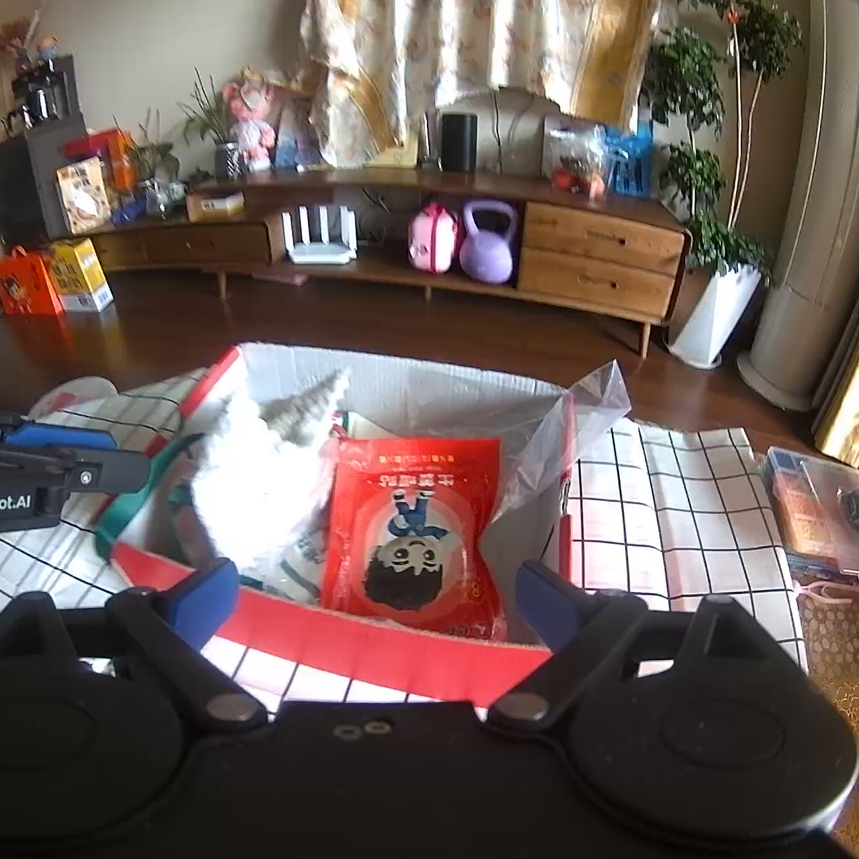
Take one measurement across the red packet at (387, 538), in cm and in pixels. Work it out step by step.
Physical span ≈ 9.9 cm
Endpoints: (329, 538), (478, 538)
Span in the image = 478 - 329 = 149 px
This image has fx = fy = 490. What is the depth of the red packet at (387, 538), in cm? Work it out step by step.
Depth = focal length · physical span / span in the image = 490 · 9.9 / 149 = 32.6 cm
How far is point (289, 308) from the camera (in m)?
1.757
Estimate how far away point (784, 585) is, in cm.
30.1
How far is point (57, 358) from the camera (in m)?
1.638
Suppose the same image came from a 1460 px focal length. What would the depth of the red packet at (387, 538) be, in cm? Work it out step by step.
Depth = focal length · physical span / span in the image = 1460 · 9.9 / 149 = 97.0 cm
